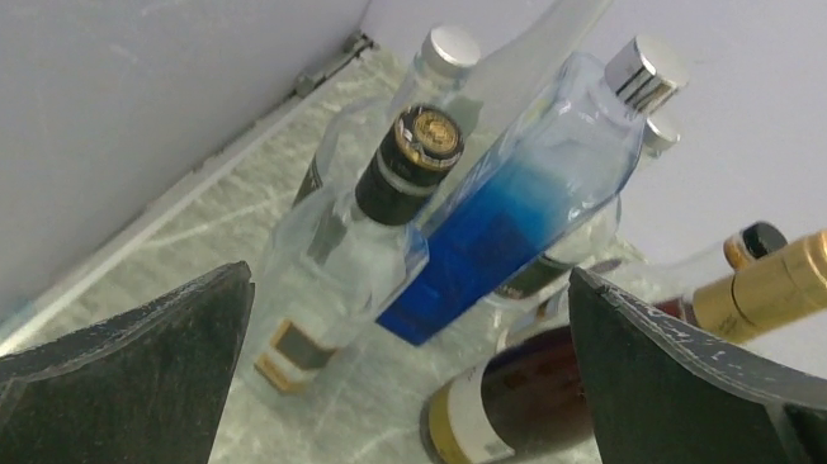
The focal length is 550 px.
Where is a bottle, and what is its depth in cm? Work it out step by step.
Pixel: (344, 257)
Opposite edges: (301, 203), (394, 296)
Size in pixels = √((394 − 301)² + (296 − 203)²) = 132 px
Real size ≈ 6.5 cm
Distance = focal length × real size ÷ size in pixels = 550 × 6.5 ÷ 132 = 27.1 cm
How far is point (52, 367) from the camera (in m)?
0.078
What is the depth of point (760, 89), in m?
0.504
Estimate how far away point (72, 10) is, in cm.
24.6
